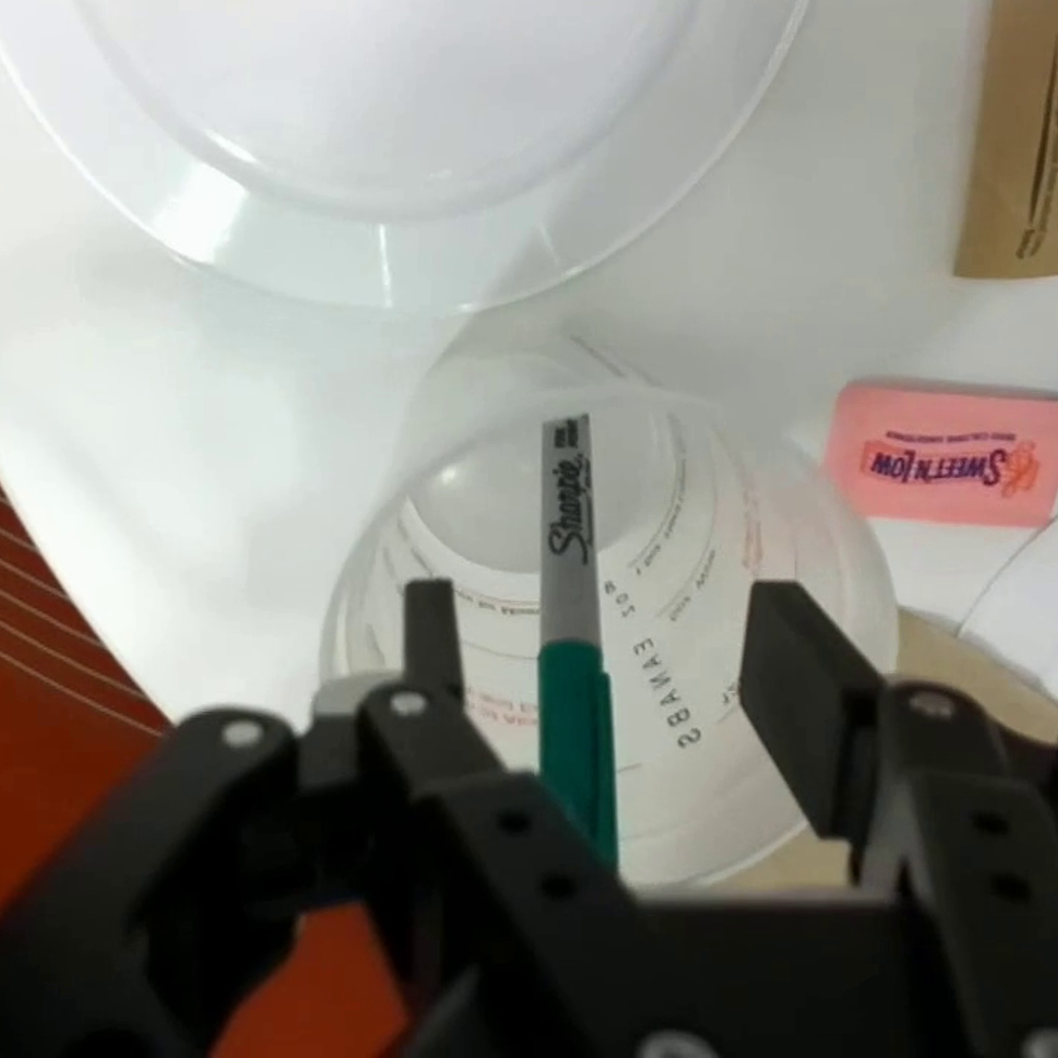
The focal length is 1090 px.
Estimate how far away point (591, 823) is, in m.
0.18
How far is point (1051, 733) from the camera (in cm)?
30.2
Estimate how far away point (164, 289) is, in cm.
26.2
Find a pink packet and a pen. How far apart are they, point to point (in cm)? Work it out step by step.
Pink packet: at (941, 456), depth ≈ 27.8 cm
Pen: at (573, 682), depth ≈ 19.4 cm
Difference across the image ≈ 11.7 cm
Depth difference = 27.8 − 19.4 = 8.4 cm
Distance = √(difference across the image² + depth difference²) = √(11.7² + 8.4²) = 14.4 cm
